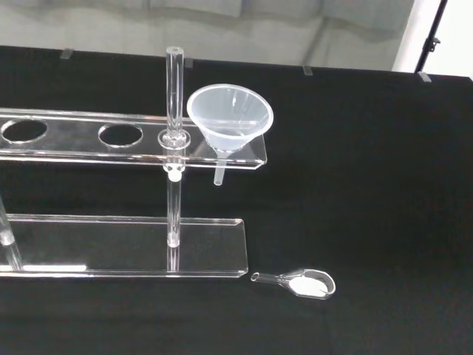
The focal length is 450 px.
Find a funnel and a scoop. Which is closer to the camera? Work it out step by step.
Funnel: pixel (230, 119), depth ≈ 50.1 cm
Scoop: pixel (299, 281), depth ≈ 58.7 cm
Depths: 50.1 < 58.7
Closer: funnel
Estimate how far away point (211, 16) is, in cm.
141.9
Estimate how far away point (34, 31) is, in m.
1.415
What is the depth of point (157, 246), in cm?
61.1
